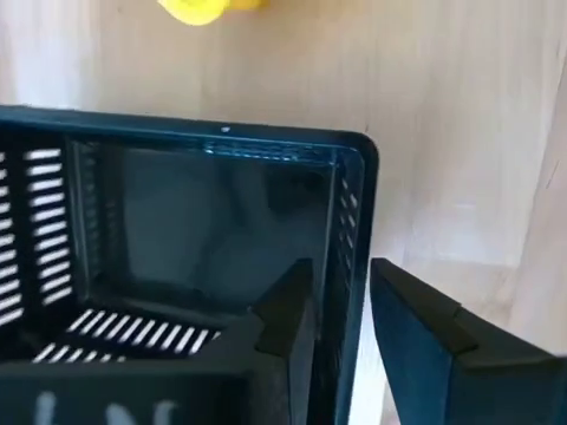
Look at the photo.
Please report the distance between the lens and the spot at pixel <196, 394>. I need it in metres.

0.034 metres

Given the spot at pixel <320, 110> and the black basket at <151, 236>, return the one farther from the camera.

The black basket at <151, 236>

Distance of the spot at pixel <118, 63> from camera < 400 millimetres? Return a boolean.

True

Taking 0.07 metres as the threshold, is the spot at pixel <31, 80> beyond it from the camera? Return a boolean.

True

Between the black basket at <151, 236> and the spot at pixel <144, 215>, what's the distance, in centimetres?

1.1 centimetres

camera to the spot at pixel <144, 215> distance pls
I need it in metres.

0.190 metres

